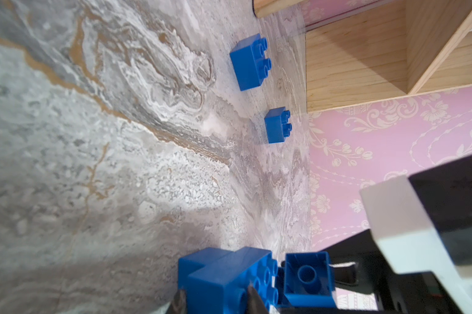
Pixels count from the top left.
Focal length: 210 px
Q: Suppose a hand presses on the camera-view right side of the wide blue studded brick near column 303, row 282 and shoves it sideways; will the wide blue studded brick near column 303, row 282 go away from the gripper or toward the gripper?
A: toward the gripper
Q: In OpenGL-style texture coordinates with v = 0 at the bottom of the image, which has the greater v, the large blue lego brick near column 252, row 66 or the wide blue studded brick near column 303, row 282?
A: the large blue lego brick
